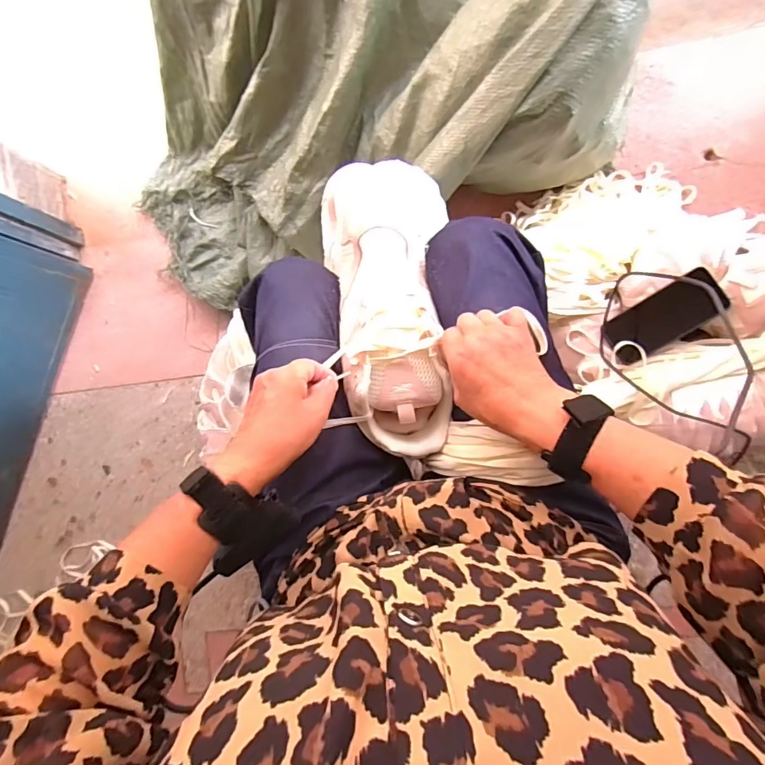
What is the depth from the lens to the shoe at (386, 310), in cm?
43.8
